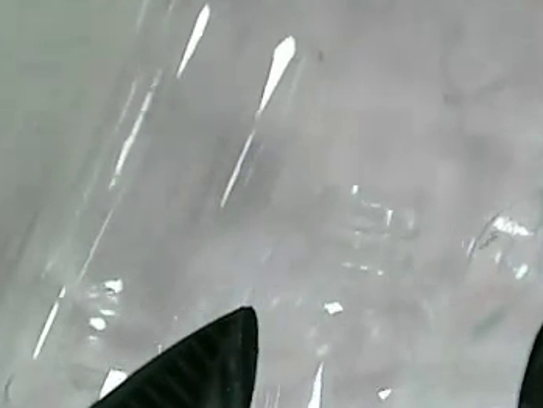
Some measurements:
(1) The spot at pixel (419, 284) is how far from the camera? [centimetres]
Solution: 15.4 centimetres
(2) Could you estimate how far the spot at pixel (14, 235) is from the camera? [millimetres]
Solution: 147 millimetres
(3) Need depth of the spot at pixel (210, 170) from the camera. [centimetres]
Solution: 14.6 centimetres
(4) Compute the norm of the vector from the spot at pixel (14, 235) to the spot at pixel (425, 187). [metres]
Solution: 0.086 metres
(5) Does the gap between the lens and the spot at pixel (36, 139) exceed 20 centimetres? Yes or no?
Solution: no
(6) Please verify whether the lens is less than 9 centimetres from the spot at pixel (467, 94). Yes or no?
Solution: no
